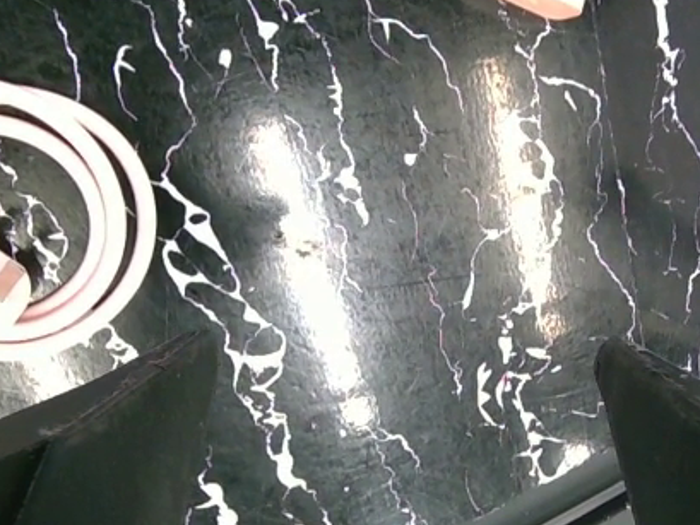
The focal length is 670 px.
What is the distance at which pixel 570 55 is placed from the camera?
1.052 feet

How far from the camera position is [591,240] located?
34.4 cm

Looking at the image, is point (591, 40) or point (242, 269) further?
point (591, 40)

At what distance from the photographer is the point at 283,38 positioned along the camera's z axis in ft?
0.918

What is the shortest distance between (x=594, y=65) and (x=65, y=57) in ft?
0.784

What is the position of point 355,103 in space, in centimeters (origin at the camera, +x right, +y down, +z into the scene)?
(0.3, -7.0, 29.4)

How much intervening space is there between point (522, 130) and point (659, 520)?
24.0 cm

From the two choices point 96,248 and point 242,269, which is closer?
point 96,248

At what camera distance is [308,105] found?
0.944ft

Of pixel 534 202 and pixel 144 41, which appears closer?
pixel 144 41

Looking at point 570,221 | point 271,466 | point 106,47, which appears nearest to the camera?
point 106,47

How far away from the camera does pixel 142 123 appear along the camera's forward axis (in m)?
0.270

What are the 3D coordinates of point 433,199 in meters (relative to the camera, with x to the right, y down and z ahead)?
(0.040, -0.030, 0.313)

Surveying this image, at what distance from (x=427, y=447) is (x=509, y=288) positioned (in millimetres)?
91

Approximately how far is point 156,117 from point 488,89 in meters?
0.149

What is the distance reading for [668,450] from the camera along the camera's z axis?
0.105 m

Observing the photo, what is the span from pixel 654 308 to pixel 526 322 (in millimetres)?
86

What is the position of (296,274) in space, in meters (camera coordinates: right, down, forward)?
(-0.023, 0.005, 0.299)

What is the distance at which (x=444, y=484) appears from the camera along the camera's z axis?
34.3 centimetres

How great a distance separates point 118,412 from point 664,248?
0.334 m

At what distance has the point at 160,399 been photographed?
0.118 m

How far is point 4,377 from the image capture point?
10.71 inches

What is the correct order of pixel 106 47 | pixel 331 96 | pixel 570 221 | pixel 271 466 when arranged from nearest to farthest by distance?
pixel 106 47, pixel 331 96, pixel 271 466, pixel 570 221
